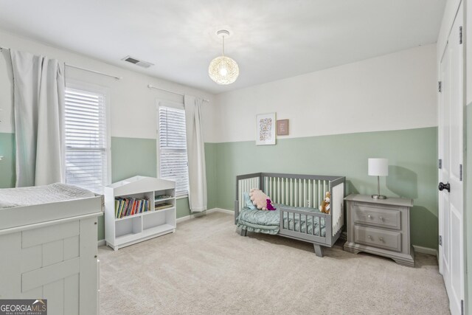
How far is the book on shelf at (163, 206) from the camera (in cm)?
359.4
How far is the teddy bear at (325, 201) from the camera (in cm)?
283.0
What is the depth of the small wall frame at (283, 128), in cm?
392.6
